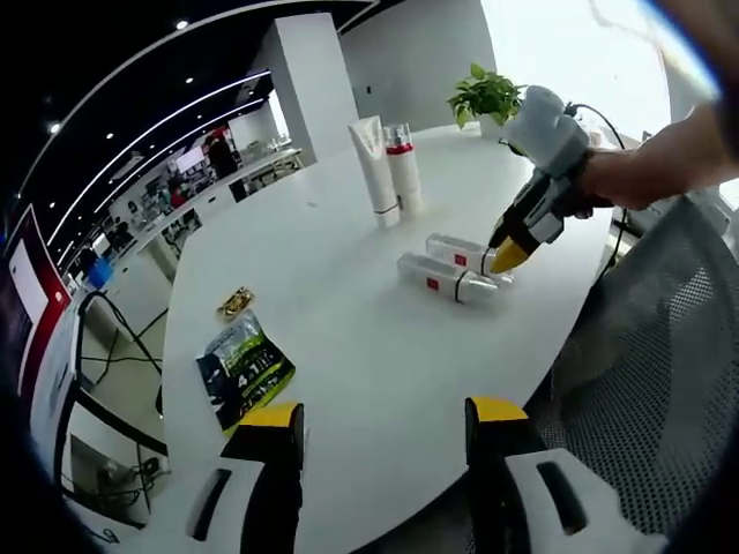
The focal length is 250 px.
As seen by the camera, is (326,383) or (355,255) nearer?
(326,383)

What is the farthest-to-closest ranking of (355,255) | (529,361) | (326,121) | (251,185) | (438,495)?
(251,185), (326,121), (355,255), (529,361), (438,495)

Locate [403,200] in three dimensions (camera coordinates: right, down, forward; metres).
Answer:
(0.039, -0.156, 0.396)

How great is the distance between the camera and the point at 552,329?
0.661 feet

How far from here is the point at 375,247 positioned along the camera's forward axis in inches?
14.40

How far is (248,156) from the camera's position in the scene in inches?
132.56

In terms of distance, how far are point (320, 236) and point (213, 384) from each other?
1.025 feet

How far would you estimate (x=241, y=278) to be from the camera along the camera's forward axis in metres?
0.39

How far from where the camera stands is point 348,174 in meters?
0.72

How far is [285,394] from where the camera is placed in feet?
0.71

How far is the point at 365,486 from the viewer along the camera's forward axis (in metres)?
0.14

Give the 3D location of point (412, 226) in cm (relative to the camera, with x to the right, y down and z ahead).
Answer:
(5.3, -10.7, 39.1)

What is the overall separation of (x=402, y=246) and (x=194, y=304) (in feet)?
1.35

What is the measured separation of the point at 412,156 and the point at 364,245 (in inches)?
6.65

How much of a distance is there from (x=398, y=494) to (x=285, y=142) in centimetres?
512.7

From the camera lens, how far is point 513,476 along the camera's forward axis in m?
0.05

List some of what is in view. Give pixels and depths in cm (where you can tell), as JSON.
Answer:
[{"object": "small gold packet", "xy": [234, 304], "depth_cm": 34.4}, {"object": "potted plant", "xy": [486, 97], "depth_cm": 70.6}, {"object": "mesh chair", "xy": [658, 346]}, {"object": "upright tube", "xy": [375, 172], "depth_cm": 33.8}, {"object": "green packet", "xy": [241, 371], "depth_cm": 24.4}, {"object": "white table", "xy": [346, 335], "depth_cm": 25.6}]

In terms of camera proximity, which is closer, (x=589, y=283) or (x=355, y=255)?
(x=589, y=283)
